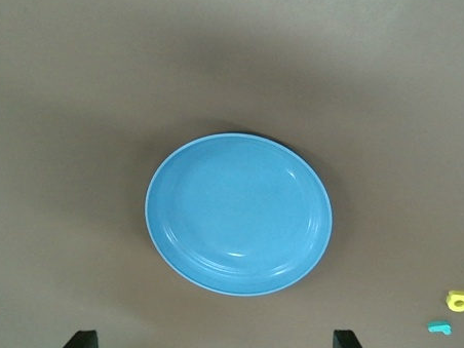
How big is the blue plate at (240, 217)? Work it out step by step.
True span ~ 19.6 cm
Opposite edges: (146, 214), (331, 214)
Span in pixels = 331 - 146 = 185 px
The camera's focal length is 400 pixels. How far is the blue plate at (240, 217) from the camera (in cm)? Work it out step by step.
Depth = focal length * true span / span in pixels = 400 * 19.6 / 185 = 42.4 cm
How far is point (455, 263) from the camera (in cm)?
44.9
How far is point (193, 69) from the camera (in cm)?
38.2
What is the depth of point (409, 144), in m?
0.394
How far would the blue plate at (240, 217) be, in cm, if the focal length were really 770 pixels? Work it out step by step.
Depth = focal length * true span / span in pixels = 770 * 19.6 / 185 = 81.6 cm
